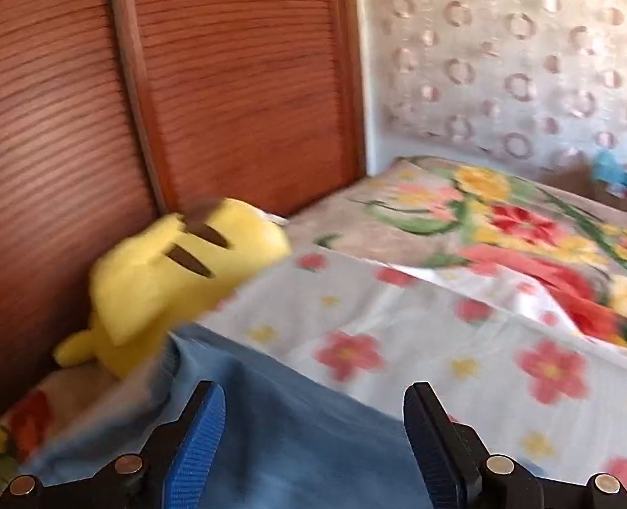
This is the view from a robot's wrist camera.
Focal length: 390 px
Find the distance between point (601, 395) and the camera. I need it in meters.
0.231 m
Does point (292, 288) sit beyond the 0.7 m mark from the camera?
no
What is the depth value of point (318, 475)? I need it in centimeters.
21.3 cm
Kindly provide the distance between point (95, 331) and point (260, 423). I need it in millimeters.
460 mm
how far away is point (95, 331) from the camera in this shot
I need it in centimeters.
56.6 cm
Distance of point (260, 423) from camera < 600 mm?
yes
